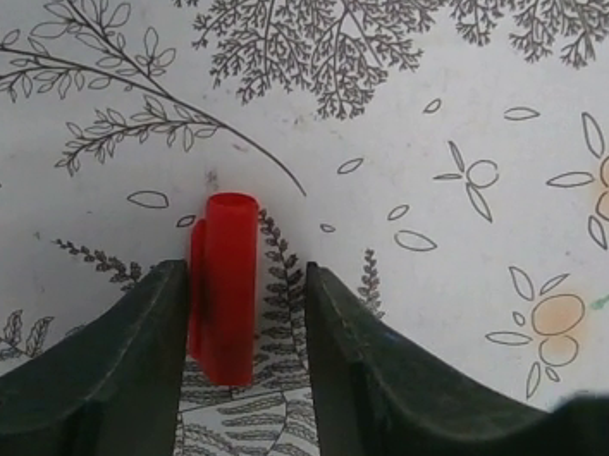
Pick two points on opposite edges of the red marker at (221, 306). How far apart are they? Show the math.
Actual span ≈ 4.2 cm
Edges: (220, 384), (224, 193)
Span in the image = √((224 - 220)² + (384 - 193)²) = 191 px
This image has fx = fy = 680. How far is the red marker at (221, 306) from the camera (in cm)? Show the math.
Depth = focal length × actual span / span in the image = 680 × 4.2 / 191 = 15.0 cm
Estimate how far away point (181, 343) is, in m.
0.102
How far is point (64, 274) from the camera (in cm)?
15.0
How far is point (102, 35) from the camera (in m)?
0.134
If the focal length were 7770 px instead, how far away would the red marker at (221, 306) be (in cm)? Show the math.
Depth = focal length × actual span / span in the image = 7770 × 4.2 / 191 = 170.9 cm
